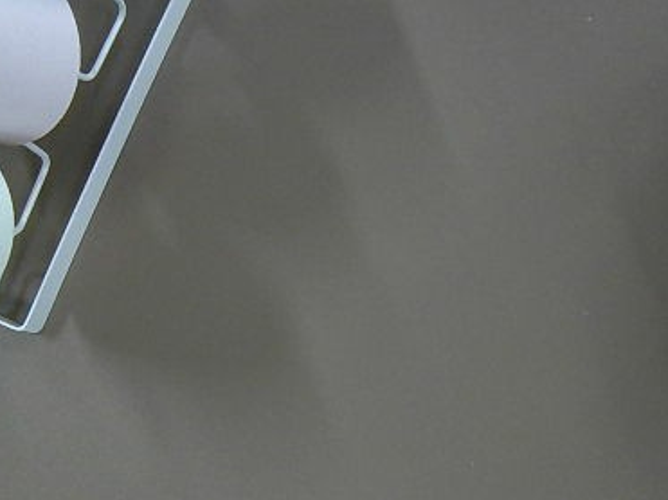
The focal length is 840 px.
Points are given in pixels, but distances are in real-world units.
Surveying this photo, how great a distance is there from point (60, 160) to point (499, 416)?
260 millimetres

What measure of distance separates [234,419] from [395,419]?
0.259 feet

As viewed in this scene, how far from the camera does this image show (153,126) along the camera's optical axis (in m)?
0.45

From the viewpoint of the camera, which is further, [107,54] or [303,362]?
[107,54]

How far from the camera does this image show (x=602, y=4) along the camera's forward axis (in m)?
0.40

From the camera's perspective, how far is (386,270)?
403mm

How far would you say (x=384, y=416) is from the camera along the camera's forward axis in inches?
15.39

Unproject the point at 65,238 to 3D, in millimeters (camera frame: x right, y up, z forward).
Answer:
(-134, 5, 438)

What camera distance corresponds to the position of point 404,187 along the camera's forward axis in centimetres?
40.9

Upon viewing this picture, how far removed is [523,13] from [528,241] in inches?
4.43

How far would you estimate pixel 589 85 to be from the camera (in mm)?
395

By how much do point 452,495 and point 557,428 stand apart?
57mm

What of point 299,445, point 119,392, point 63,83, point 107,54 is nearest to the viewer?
point 63,83

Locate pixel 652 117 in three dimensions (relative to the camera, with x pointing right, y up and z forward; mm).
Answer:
(149, 62, 385)

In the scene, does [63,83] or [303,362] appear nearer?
[63,83]

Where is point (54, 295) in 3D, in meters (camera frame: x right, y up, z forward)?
(-0.141, -0.024, 0.441)

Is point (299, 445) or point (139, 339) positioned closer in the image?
point (299, 445)

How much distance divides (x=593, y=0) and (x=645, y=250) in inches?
4.88

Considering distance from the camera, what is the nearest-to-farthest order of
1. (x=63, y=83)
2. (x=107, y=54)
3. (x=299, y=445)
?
(x=63, y=83) < (x=299, y=445) < (x=107, y=54)

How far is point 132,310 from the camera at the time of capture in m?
0.43

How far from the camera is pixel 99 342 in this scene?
1.421 ft

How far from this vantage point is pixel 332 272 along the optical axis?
410 mm

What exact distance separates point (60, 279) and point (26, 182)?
0.182 ft
